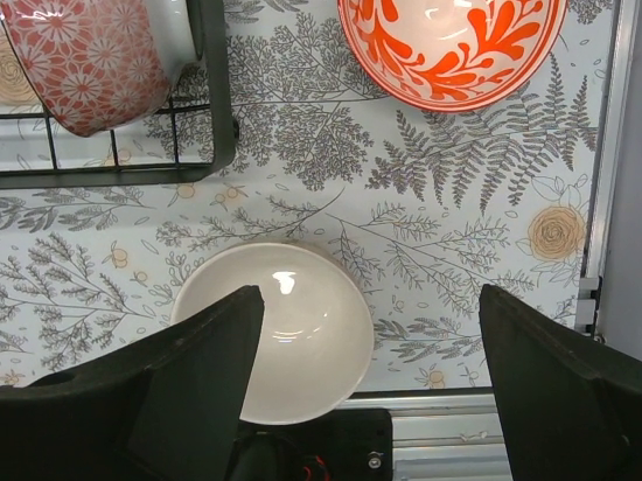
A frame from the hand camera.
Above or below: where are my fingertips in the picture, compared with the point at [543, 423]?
above

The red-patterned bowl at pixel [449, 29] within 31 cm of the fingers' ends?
yep

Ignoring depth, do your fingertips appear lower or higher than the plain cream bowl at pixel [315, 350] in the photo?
higher

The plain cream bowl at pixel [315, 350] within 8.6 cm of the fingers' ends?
nope

